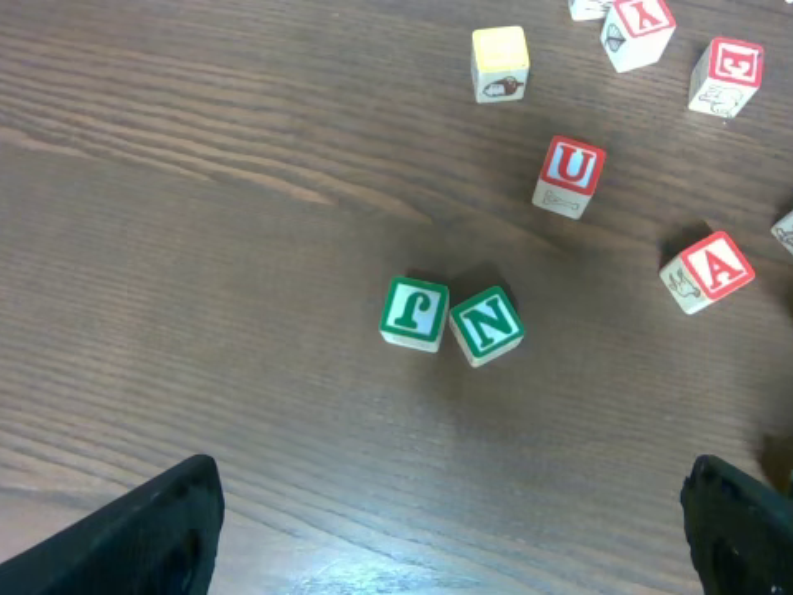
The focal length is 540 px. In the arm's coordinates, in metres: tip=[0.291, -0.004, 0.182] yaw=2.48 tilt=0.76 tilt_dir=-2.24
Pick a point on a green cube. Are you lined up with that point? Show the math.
Green cube: at (483, 321)
Going straight down, the gripper lands at: (440, 472)
Offset right in the image: about 0.020 m
Offset up in the image: about 0.073 m
Image right, in the arm's axes = (cos(yaw), sin(yaw)) = (cos(2.48), sin(2.48)) = (-0.789, 0.614)
Image up, in the arm's axes = (-sin(yaw), cos(yaw)) = (-0.614, -0.789)
Move = offset right * image right + offset up * image up = 0.020 * (-0.789, 0.614) + 0.073 * (-0.614, -0.789) = (-0.061, -0.045) m
Target = tip + move = (0.291, -0.004) + (-0.061, -0.045) = (0.230, -0.049) m
Distance to move = sqrt((-0.061)^2 + (-0.045)^2) = 0.076 m
Lined up (within 0.02 m)? 0.076 >= 0.02, so no
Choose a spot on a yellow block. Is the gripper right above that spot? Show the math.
Yellow block: at (501, 52)
Going straight down, the gripper lands at: (440, 472)
Offset right in the image: about 0.031 m
Offset up in the image: about 0.233 m
Image right, in the arm's axes = (cos(yaw), sin(yaw)) = (cos(2.48), sin(2.48)) = (-0.789, 0.614)
Image up, in the arm's axes = (-sin(yaw), cos(yaw)) = (-0.614, -0.789)
Move = offset right * image right + offset up * image up = 0.031 * (-0.789, 0.614) + 0.233 * (-0.614, -0.789) = (-0.168, -0.165) m
Target = tip + move = (0.291, -0.004) + (-0.168, -0.165) = (0.123, -0.169) m
Distance to move = sqrt((-0.168)^2 + (-0.165)^2) = 0.235 m
Lined up (within 0.02 m)? 0.235 >= 0.02, so no
